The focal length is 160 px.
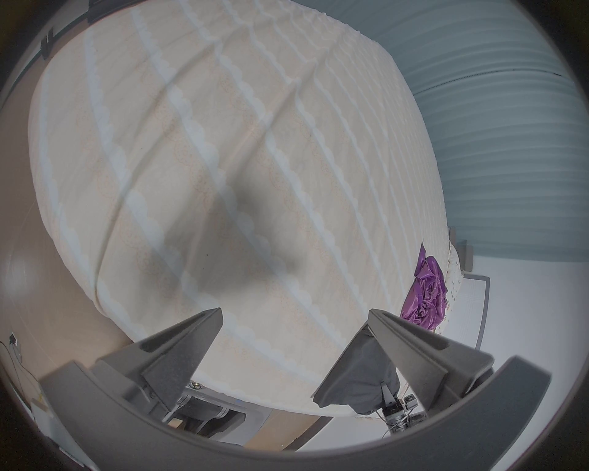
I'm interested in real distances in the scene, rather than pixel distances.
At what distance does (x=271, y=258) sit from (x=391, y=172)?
0.339 meters

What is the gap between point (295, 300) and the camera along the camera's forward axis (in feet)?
0.604

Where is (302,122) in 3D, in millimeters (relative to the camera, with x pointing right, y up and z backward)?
(12, 146, -179)

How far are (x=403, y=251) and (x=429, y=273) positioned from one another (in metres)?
0.167

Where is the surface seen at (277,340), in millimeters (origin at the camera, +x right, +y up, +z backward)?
(-19, -126, -171)

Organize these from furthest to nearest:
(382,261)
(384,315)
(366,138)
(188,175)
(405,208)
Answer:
(405,208) > (382,261) > (366,138) > (188,175) > (384,315)

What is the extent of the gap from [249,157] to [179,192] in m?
0.074

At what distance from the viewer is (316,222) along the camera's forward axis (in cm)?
19.6

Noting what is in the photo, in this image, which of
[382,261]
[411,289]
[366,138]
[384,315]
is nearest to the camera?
[384,315]

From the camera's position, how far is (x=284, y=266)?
0.174m

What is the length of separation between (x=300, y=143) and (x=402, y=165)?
34.8 centimetres

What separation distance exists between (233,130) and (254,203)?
7.8 centimetres

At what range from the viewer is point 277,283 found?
0.170 m

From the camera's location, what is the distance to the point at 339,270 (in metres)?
0.224

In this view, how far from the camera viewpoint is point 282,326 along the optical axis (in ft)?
0.572

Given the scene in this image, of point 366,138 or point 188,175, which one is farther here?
point 366,138

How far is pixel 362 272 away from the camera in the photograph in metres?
0.260

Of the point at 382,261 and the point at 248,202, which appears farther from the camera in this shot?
the point at 382,261

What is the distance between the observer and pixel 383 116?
31.3cm

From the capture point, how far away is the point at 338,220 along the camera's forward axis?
21.9 cm

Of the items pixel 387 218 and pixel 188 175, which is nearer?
pixel 188 175

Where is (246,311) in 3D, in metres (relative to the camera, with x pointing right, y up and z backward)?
(-0.048, -0.078, -0.151)

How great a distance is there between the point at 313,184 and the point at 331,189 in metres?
0.031
